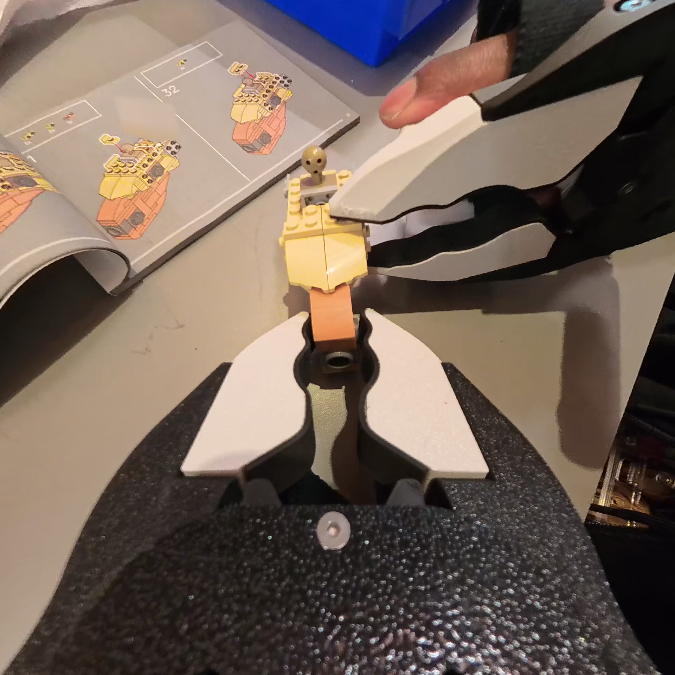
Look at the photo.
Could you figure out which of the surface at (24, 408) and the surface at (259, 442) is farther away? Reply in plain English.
Between the surface at (24, 408) and the surface at (259, 442), the object deeper in the scene is the surface at (24, 408).

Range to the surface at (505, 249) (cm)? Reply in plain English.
In this image, the depth of the surface at (505, 249) is roughly 12.5 centimeters.

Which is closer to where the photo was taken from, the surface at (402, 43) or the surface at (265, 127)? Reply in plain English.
Between the surface at (402, 43) and the surface at (265, 127), the one more in the foreground is the surface at (265, 127).

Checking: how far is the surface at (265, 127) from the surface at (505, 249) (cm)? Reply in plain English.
From the surface at (265, 127) to the surface at (505, 249) it is 17.1 centimeters.

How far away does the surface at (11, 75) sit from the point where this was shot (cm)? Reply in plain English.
The depth of the surface at (11, 75) is 18.4 centimeters.

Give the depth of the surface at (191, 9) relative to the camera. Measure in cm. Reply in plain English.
The surface at (191, 9) sits 21.8 centimeters from the camera.

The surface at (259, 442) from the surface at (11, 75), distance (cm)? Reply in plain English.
The surface at (11, 75) lies at a distance from the surface at (259, 442) of about 29.8 centimeters.

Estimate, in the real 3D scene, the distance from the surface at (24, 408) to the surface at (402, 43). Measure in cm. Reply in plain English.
Going straight from the surface at (24, 408) to the surface at (402, 43) covers 34.8 centimeters.

